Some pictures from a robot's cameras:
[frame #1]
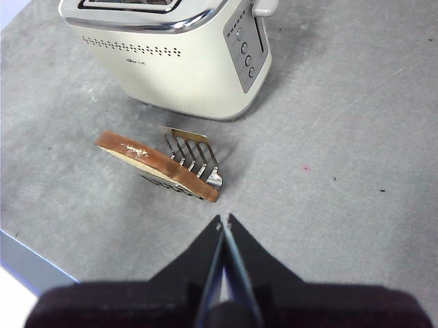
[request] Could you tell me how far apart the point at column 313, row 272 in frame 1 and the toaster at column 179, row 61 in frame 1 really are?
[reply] 28.2 centimetres.
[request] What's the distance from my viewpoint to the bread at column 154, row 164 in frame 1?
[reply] 30.1 centimetres.
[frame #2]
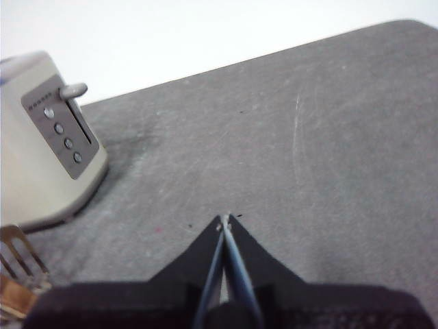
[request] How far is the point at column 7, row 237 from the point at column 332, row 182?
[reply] 32.6 centimetres.
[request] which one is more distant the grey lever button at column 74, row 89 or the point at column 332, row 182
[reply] The grey lever button at column 74, row 89.
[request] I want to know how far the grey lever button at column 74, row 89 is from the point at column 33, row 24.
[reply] 48.8 centimetres.
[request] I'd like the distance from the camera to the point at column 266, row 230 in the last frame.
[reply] 28.4 centimetres.
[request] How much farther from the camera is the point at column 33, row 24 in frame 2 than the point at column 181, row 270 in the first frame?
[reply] 62.7 centimetres.
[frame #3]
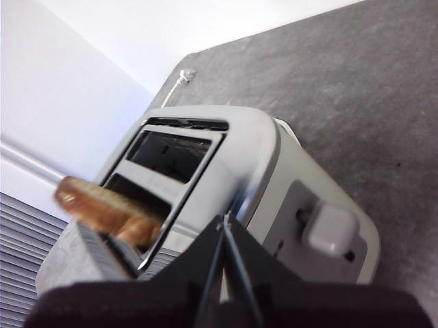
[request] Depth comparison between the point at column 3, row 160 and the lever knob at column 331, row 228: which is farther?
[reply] The point at column 3, row 160.
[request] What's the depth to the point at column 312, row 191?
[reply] 19.8 centimetres.
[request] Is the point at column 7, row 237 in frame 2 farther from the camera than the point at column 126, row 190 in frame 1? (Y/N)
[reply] N.
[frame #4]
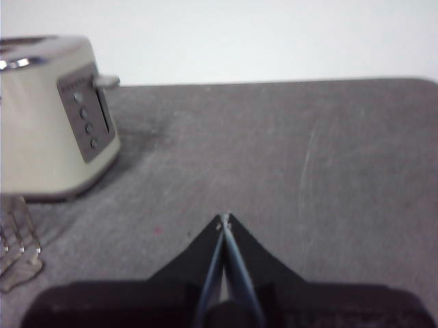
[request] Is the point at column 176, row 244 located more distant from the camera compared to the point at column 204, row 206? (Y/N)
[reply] N.
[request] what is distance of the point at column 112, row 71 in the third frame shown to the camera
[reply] 117.9 centimetres.
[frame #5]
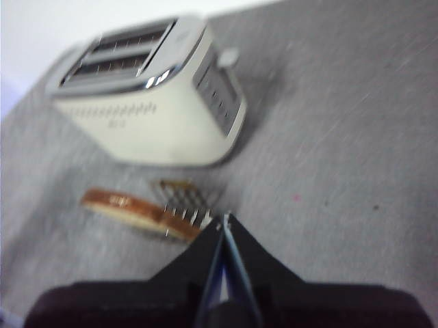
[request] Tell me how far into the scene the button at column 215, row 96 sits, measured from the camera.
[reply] 40.7 centimetres.
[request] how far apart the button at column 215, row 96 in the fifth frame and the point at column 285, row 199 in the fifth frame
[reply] 16.3 centimetres.
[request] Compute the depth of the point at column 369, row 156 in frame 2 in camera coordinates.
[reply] 32.7 centimetres.
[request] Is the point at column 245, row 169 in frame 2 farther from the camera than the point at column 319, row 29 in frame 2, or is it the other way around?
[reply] The point at column 319, row 29 in frame 2.
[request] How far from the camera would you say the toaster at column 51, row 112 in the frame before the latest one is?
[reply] 33.4 centimetres.
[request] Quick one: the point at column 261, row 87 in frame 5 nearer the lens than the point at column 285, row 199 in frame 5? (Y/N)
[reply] N.
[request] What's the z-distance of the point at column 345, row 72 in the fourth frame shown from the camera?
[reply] 72.1 centimetres.
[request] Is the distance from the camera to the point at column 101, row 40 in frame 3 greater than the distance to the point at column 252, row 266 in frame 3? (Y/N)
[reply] Y.
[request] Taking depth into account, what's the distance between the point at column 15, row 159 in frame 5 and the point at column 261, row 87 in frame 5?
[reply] 60.5 centimetres.
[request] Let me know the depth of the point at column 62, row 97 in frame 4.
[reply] 34.2 centimetres.
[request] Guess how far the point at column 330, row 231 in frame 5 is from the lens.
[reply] 35.0 centimetres.
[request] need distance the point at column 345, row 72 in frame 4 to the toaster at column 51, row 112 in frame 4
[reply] 62.6 centimetres.
